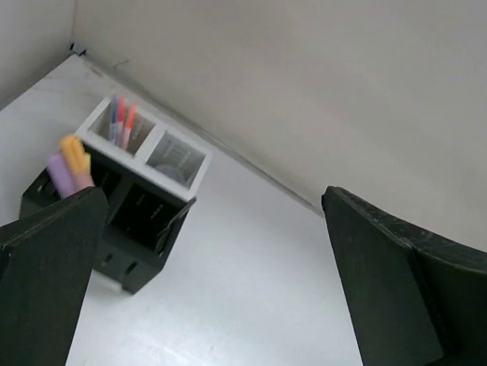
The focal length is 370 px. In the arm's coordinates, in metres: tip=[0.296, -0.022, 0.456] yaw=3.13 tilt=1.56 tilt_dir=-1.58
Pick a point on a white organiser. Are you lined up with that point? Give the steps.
White organiser: pixel (156, 144)
Where the gripper would land, going straight down: (58, 361)
Gap right in the picture ≈ 0.048 m
Gap up in the picture ≈ 0.275 m
Picture right, in the arm's axes = (cos(yaw), sin(yaw)) = (cos(3.13), sin(3.13)) = (-1.000, 0.012)
Picture up, in the arm's axes = (-sin(yaw), cos(yaw)) = (-0.012, -1.000)
Move = gap right * picture right + gap up * picture up = 0.048 * (-1.000, 0.012) + 0.275 * (-0.012, -1.000) = (-0.051, -0.274) m
New position = tip + move = (0.296, -0.022) + (-0.051, -0.274) = (0.245, -0.296) m
Distance to move = sqrt((-0.051)^2 + (-0.274)^2) = 0.279 m
Lined up (within 0.02 m)? 0.279 >= 0.02, so no
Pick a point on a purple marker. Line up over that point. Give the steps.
Purple marker: pixel (59, 171)
Where the gripper would land, going straight down: (58, 361)
Gap right in the picture ≈ -0.067 m
Gap up in the picture ≈ 0.179 m
Picture right, in the arm's axes = (cos(yaw), sin(yaw)) = (cos(3.13), sin(3.13)) = (-1.000, 0.012)
Picture up, in the arm's axes = (-sin(yaw), cos(yaw)) = (-0.012, -1.000)
Move = gap right * picture right + gap up * picture up = -0.067 * (-1.000, 0.012) + 0.179 * (-0.012, -1.000) = (0.065, -0.180) m
New position = tip + move = (0.296, -0.022) + (0.065, -0.180) = (0.361, -0.202) m
Distance to move = sqrt(0.065^2 + (-0.180)^2) = 0.191 m
Already lined up (within 0.02 m)? 0.191 >= 0.02, so no
